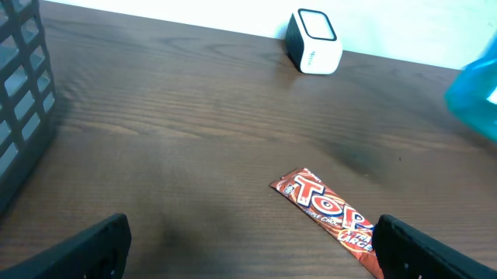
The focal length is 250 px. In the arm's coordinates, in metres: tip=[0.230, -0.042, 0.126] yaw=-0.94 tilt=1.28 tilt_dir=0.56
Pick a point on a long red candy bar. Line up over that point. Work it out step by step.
Long red candy bar: at (299, 185)
Going straight down, the gripper lands: below the image
Error right in the image ~ 0.086 m
Error up in the image ~ 0.126 m
Image right, in the arm's axes = (cos(yaw), sin(yaw)) = (cos(-0.94), sin(-0.94)) = (0.590, -0.808)
Image up, in the arm's axes = (-sin(yaw), cos(yaw)) = (0.808, 0.590)
Move = error right * image right + error up * image up = 0.086 * (0.590, -0.808) + 0.126 * (0.808, 0.590) = (0.153, 0.005) m
Goal = tip + move = (0.230, -0.042) + (0.153, 0.005) = (0.383, -0.037) m
Distance to move = sqrt(0.153**2 + 0.005**2) = 0.153 m
Already lined up (within 0.02 m)? 0.153 >= 0.02, so no
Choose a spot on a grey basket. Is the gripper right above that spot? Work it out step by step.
Grey basket: at (26, 76)
Going straight down, the gripper lands: below the image
Error right in the image ~ -0.168 m
Error up in the image ~ 0.128 m
Image right, in the arm's axes = (cos(yaw), sin(yaw)) = (cos(-0.94), sin(-0.94)) = (0.590, -0.808)
Image up, in the arm's axes = (-sin(yaw), cos(yaw)) = (0.808, 0.590)
Move = error right * image right + error up * image up = -0.168 * (0.590, -0.808) + 0.128 * (0.808, 0.590) = (0.004, 0.211) m
Goal = tip + move = (0.230, -0.042) + (0.004, 0.211) = (0.234, 0.169) m
Distance to move = sqrt(0.004**2 + 0.211**2) = 0.211 m
Lined up (within 0.02 m)? 0.211 >= 0.02, so no
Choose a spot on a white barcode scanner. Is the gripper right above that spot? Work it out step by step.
White barcode scanner: at (313, 42)
Going straight down, the gripper lands: below the image
Error right in the image ~ 0.132 m
Error up in the image ~ 0.416 m
Image right, in the arm's axes = (cos(yaw), sin(yaw)) = (cos(-0.94), sin(-0.94)) = (0.590, -0.808)
Image up, in the arm's axes = (-sin(yaw), cos(yaw)) = (0.808, 0.590)
Move = error right * image right + error up * image up = 0.132 * (0.590, -0.808) + 0.416 * (0.808, 0.590) = (0.414, 0.139) m
Goal = tip + move = (0.230, -0.042) + (0.414, 0.139) = (0.644, 0.097) m
Distance to move = sqrt(0.414**2 + 0.139**2) = 0.437 m
Lined up (within 0.02 m)? 0.437 >= 0.02, so no
